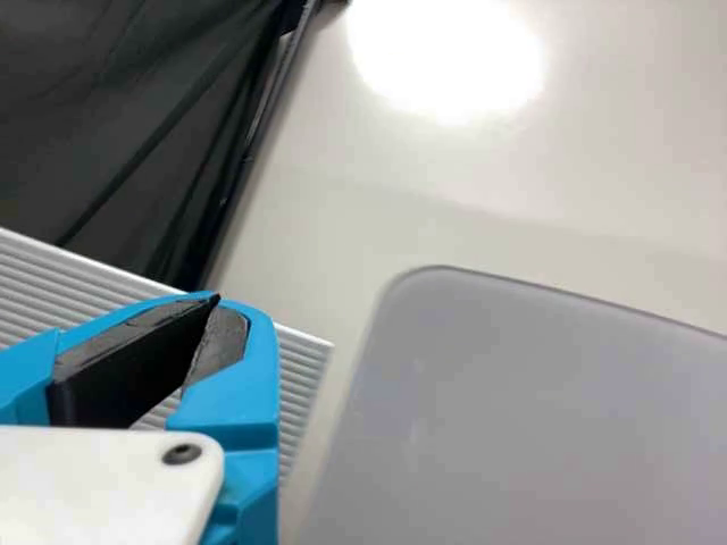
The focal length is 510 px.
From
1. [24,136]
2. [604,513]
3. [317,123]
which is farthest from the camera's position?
[317,123]

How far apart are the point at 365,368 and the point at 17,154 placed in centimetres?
49.0

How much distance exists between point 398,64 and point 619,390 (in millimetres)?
631

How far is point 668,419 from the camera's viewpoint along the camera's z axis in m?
0.274

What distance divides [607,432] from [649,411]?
0.081 ft

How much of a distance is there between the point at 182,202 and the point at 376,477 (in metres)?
0.501

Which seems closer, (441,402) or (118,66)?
(441,402)

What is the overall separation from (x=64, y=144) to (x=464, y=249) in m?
0.506

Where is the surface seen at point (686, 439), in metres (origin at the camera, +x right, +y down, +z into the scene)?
(0.170, 0.088, 0.270)

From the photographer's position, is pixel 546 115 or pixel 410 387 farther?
pixel 546 115

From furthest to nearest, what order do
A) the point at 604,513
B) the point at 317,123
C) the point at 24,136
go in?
the point at 317,123, the point at 24,136, the point at 604,513

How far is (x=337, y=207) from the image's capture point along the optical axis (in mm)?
740

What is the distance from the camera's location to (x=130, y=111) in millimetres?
622

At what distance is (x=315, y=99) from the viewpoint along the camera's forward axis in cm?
78.8

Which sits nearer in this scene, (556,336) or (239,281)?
(556,336)

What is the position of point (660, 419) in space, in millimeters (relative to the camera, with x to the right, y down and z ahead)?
(159, 79, 275)

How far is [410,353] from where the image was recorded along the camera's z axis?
31.0 centimetres

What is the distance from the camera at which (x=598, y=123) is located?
27.93 inches

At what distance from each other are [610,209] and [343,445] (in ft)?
1.750

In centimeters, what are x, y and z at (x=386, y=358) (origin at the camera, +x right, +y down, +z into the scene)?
(1.4, 5.3, 31.2)

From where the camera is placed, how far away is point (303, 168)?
0.764m

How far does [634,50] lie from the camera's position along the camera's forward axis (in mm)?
725

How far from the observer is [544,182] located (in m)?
0.700
